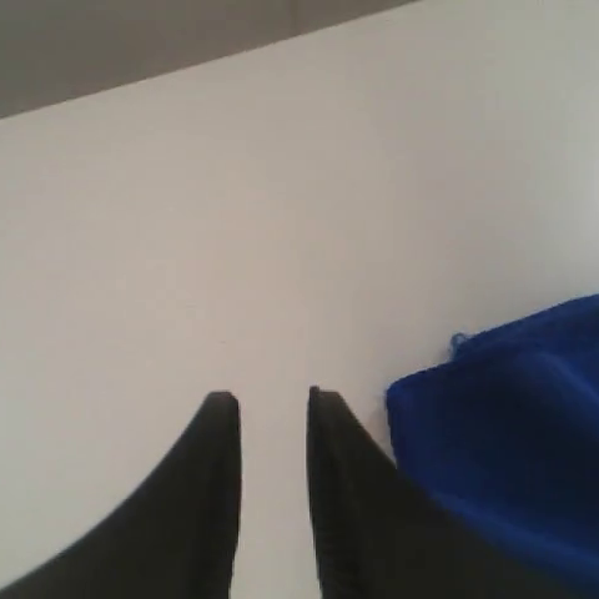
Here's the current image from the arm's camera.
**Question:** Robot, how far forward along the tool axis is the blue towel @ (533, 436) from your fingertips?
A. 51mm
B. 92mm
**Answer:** B

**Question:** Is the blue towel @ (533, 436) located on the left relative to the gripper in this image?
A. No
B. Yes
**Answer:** A

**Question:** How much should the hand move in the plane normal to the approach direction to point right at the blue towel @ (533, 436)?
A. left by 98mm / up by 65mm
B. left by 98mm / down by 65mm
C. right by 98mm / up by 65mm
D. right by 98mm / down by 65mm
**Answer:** D

